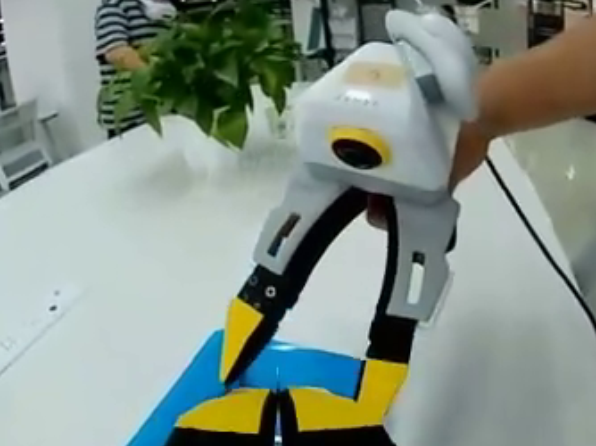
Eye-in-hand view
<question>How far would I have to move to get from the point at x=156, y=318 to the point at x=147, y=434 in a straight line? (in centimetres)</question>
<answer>about 18.1 centimetres</answer>
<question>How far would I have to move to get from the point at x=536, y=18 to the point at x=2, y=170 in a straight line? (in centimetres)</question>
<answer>about 685.4 centimetres</answer>
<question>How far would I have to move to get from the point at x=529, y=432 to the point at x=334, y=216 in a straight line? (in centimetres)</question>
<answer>about 22.5 centimetres</answer>
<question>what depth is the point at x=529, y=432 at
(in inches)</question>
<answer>about 8.4 inches</answer>
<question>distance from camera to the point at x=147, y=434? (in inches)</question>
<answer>about 7.8 inches</answer>
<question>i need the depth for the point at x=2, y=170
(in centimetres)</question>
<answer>about 194.9 centimetres</answer>
